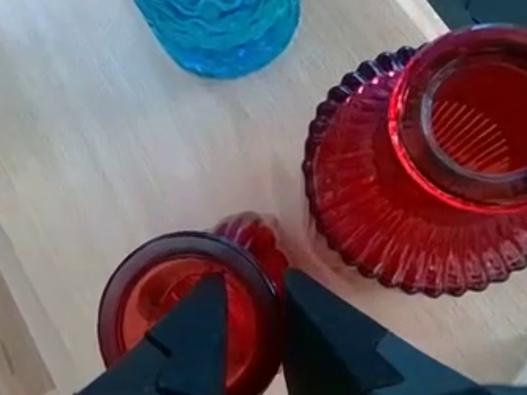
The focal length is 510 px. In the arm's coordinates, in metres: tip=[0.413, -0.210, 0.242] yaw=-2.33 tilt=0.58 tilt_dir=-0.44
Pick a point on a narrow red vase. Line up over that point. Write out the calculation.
Narrow red vase: at (244, 337)
Spot straight below the gripper: (252, 291)
Error right in the picture ≈ -0.001 m
Error up in the picture ≈ -0.009 m
Picture right, in the arm's axes = (cos(yaw), sin(yaw)) = (cos(-2.33), sin(-2.33)) = (-0.688, -0.725)
Picture up, in the arm's axes = (-sin(yaw), cos(yaw)) = (0.725, -0.688)
Move = error right * picture right + error up * picture up = -0.001 * (-0.688, -0.725) + (-0.009) * (0.725, -0.688) = (-0.006, 0.007) m
New position = tip + move = (0.413, -0.210) + (-0.006, 0.007) = (0.407, -0.203) m
Length of the move = sqrt((-0.006)^2 + 0.007^2) = 0.009 m
Already lined up (within 0.02 m)? 0.009 < 0.02, so yes
